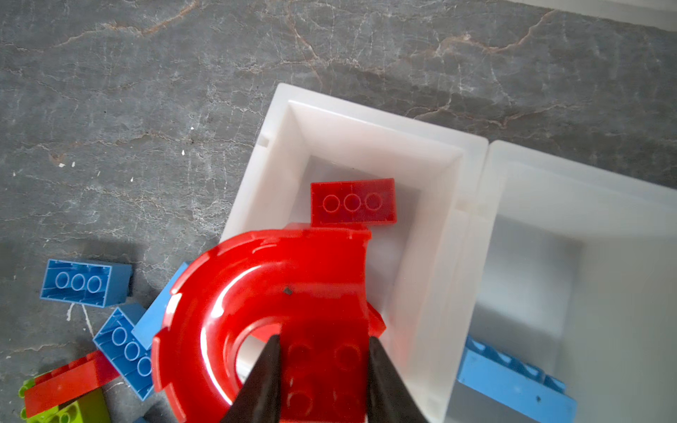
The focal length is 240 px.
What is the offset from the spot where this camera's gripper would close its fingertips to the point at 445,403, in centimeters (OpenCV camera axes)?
(5.5, 3.0, 1.1)

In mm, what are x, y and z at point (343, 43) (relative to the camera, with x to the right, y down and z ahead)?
(18, -151, 227)

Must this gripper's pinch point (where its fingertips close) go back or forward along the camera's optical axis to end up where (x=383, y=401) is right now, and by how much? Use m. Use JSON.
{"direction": "back", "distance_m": 0.037}

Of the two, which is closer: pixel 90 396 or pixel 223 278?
pixel 223 278

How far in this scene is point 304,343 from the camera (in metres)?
0.072

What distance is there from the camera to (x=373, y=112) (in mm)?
131

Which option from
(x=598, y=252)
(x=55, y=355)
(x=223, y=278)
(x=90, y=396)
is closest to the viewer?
(x=223, y=278)

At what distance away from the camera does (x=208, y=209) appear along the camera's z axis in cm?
22.0

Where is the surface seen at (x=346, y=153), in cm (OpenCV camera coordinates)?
(1.6, -4.1, 17.8)

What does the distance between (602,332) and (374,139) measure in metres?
0.180

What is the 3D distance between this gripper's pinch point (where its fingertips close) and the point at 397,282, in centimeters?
10.4

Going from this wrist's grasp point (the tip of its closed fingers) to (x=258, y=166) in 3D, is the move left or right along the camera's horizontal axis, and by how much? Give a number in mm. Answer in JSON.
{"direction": "left", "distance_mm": 36}

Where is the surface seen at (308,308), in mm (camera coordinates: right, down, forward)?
(-5, 30, 77)

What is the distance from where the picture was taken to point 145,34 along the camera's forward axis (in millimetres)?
259

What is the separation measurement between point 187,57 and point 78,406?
309 mm

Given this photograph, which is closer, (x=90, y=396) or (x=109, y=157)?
(x=90, y=396)

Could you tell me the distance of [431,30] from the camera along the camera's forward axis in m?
0.218

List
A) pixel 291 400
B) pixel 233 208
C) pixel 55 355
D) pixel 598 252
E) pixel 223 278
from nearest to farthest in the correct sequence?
pixel 291 400 < pixel 223 278 < pixel 233 208 < pixel 598 252 < pixel 55 355

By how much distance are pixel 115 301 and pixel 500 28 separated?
0.405 m

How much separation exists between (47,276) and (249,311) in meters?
0.245

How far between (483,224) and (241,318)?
0.377 feet

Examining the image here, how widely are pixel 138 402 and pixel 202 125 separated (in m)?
0.239

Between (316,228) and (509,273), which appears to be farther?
(509,273)

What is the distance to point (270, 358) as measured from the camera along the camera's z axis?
70mm

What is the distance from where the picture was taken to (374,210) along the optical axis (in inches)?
6.70

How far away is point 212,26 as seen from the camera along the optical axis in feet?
0.817

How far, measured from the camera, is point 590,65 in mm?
197
